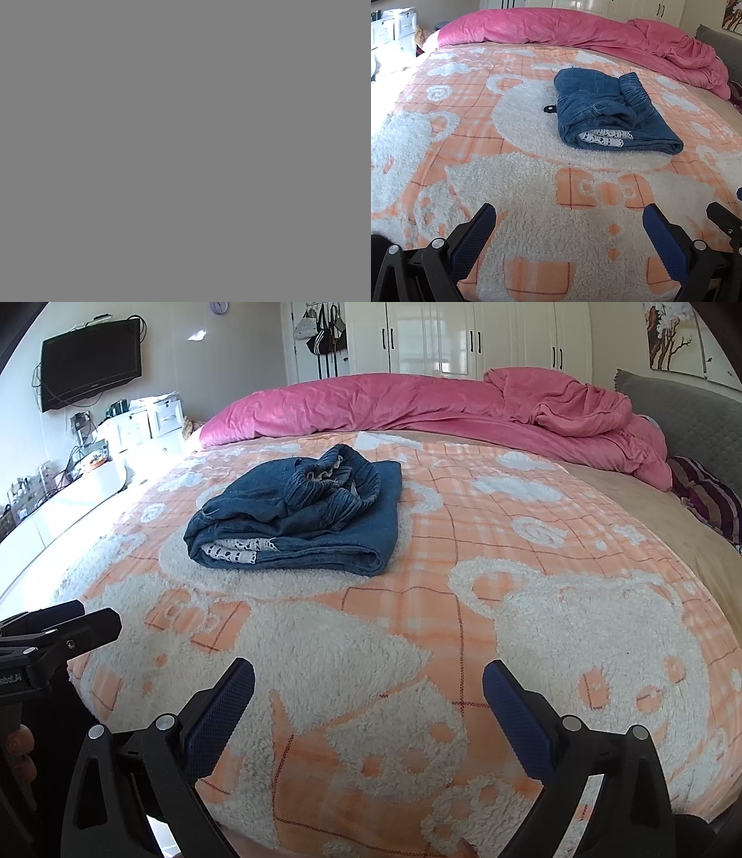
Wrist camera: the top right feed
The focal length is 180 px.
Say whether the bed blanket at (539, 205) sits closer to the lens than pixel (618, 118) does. Yes.
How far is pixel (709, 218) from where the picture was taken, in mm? I'd estimate 120 millimetres.
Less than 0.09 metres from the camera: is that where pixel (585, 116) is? No.
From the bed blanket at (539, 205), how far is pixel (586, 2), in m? It's about 2.812 metres.
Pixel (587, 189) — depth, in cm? Roughly 17.3 centimetres from the viewpoint.
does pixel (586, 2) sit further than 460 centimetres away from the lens No.
